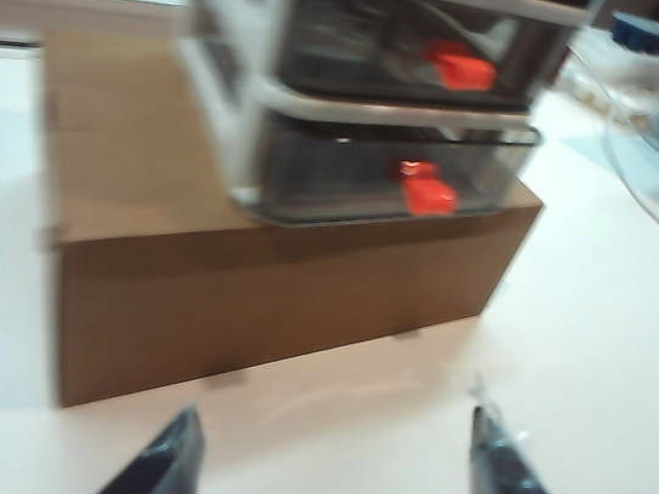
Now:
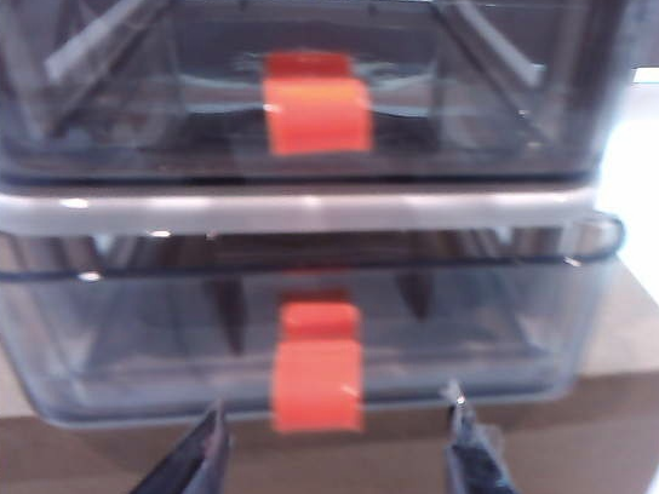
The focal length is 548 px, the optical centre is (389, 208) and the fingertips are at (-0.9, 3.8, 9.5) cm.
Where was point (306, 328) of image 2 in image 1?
[415, 173]
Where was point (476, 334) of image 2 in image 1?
[457, 188]
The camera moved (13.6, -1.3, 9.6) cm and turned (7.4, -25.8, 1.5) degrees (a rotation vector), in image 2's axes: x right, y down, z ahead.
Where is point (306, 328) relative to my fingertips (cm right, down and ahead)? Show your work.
Same point in image 1: (415, 173)
Lens distortion: small
With the camera's turn undone = (415, 173) rotated by (-7.4, 25.8, -1.5) degrees = (687, 241)
Disparity in x = 687 - 306 = 381 px
Pixels from centre = 687 - 389 = 298 px
Depth = (focal length * move right - pixels from centre * move ahead) / disparity = (548 * 13.6 - 298 * 9.6) / 381 = (7452.8 - 2860.8) / 381 = 4592 / 381 = 12.1 cm
Right of the camera = (x - centre x) * depth / focal length = (306 - 389) * 12.1 / 548 = -1.8 cm
Down from the camera = (y - centre y) * depth / focal length = (328 - 208) * 12.1 / 548 = 2.6 cm
From the fingertips = (right, down, depth) - fingertips = (-1.8, 2.6, 12.1) - (-0.9, 3.8, 9.5) = (-0.9, -1.2, 2.6) cm
Between the fingers? no
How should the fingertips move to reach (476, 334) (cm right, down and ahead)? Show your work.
Same point in image 1: (457, 188)
Lens distortion: small
With the camera's turn undone = (457, 188) rotated by (-7.4, 25.8, -1.5) degrees = (745, 257)
Disparity in x = 745 - 476 = 269 px
Pixels from centre = 745 - 389 = 356 px
Depth = (focal length * move right - pixels from centre * move ahead) / disparity = (548 * 13.6 - 356 * 9.6) / 269 = (7452.8 - 3417.6) / 269 = 4035.2 / 269 = 15.0 cm
Right of the camera = (x - centre x) * depth / focal length = (476 - 389) * 15.0 / 548 = 2.4 cm
Down from the camera = (y - centre y) * depth / focal length = (334 - 208) * 15.0 / 548 = 3.4 cm
From the fingertips = (right, down, depth) - fingertips = (2.4, 3.4, 15.0) - (-0.9, 3.8, 9.5) = (3.3, -0.4, 5.5) cm
Between the fingers? no
